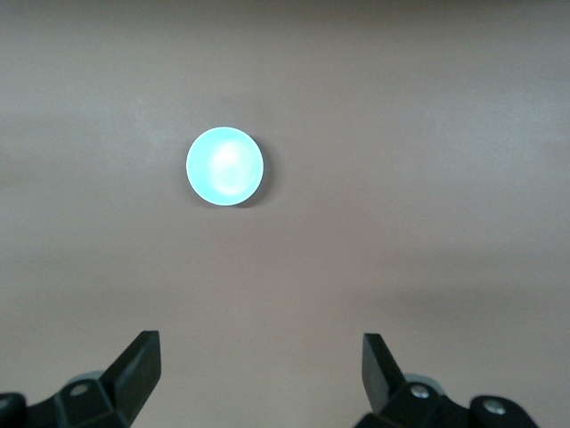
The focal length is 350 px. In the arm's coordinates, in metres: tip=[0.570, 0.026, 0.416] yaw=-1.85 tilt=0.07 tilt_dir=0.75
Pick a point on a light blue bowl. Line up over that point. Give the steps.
Light blue bowl: pixel (224, 160)
Where the gripper would land: (292, 230)
Error right in the image ≈ -0.108 m
Error up in the image ≈ 0.116 m
Image right, in the arm's axes = (cos(yaw), sin(yaw)) = (cos(-1.85), sin(-1.85)) = (-0.276, -0.961)
Image up, in the arm's axes = (-sin(yaw), cos(yaw)) = (0.961, -0.276)
Move = error right · image right + error up · image up = -0.108 · (-0.276, -0.961) + 0.116 · (0.961, -0.276) = (0.141, 0.072) m
New position = tip + move = (0.570, 0.026) + (0.141, 0.072) = (0.711, 0.098) m
Distance to move = √(0.141² + 0.072²) = 0.158 m
Lined up to begin with (within 0.02 m)? 0.158 ≥ 0.02, so no
